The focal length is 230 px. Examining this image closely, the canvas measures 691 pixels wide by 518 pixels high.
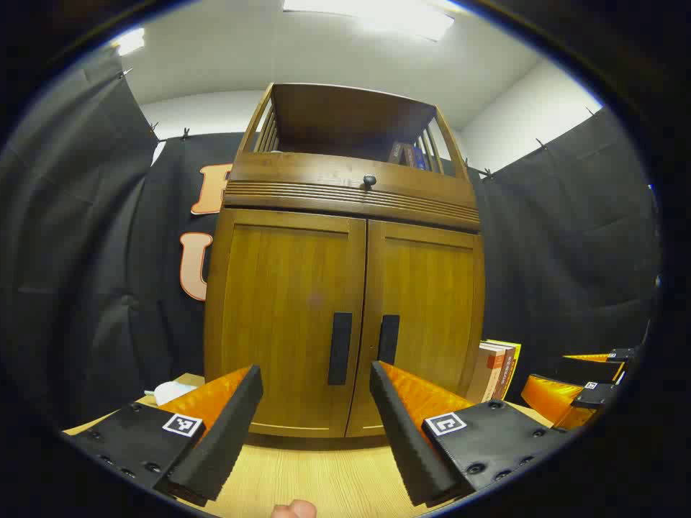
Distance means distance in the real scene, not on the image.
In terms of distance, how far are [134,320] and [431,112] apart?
1.503 meters

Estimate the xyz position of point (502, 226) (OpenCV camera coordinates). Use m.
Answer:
(0.967, -0.222, 1.163)

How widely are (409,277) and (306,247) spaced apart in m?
0.203

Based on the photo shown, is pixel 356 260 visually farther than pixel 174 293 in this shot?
No

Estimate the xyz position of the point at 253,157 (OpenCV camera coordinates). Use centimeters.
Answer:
(-19.2, -25.5, 42.7)

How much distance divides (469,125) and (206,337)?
8.120 ft

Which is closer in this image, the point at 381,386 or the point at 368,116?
the point at 381,386

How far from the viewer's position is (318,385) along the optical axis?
0.364 m

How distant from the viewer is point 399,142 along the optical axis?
0.715 m

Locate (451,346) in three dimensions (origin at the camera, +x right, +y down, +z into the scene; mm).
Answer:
(235, 209, 427)

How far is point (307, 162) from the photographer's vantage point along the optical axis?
442 millimetres

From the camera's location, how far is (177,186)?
84.6 centimetres

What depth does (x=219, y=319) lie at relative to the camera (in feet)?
1.122

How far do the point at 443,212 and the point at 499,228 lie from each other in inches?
40.29

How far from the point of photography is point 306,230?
405mm

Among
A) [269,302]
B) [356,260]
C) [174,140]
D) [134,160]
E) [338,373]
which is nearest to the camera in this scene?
[338,373]

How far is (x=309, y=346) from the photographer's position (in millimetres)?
373

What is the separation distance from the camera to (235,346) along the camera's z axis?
34.4 centimetres

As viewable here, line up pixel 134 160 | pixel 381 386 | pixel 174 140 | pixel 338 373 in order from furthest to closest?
pixel 174 140, pixel 134 160, pixel 338 373, pixel 381 386

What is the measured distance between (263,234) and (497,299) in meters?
1.265

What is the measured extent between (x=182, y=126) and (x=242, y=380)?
1561mm

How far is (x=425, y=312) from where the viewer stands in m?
0.424

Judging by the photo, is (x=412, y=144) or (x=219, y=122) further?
(x=219, y=122)
